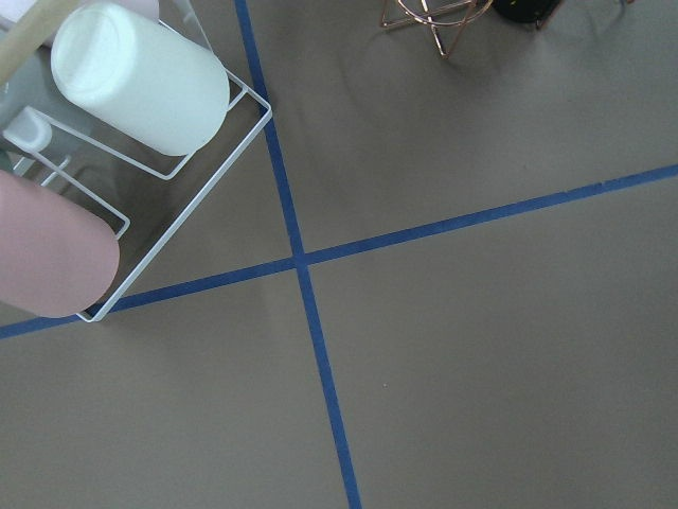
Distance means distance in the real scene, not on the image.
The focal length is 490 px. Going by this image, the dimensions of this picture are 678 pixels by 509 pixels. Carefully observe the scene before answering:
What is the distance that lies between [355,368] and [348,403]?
0.029 m

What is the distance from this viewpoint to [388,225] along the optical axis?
0.425m

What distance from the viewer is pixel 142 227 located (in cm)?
42.0

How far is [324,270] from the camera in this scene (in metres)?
0.418

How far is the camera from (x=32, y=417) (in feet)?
1.324

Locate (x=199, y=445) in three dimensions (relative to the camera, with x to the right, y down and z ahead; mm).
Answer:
(-115, 155, 404)

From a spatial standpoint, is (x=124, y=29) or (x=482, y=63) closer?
(x=124, y=29)

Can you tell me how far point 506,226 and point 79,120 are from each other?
33.4 cm

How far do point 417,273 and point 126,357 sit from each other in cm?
25.4

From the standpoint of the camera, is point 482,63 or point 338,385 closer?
point 338,385

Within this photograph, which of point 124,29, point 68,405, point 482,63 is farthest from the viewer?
point 482,63

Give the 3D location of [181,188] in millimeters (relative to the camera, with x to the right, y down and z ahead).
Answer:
(-135, -59, 423)

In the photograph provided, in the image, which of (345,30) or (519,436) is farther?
(345,30)

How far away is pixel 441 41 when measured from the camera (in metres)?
0.438

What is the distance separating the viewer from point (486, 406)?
0.411 metres

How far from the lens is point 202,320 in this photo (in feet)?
1.357

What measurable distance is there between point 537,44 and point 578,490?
1.264 feet

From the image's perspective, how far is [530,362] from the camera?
41.4cm

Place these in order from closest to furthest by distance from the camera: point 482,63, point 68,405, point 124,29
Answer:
point 124,29 < point 68,405 < point 482,63

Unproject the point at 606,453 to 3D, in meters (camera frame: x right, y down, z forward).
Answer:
(0.222, 0.163, 0.409)

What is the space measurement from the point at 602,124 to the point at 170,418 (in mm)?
448

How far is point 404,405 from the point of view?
1.344 ft

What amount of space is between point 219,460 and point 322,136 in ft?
0.938
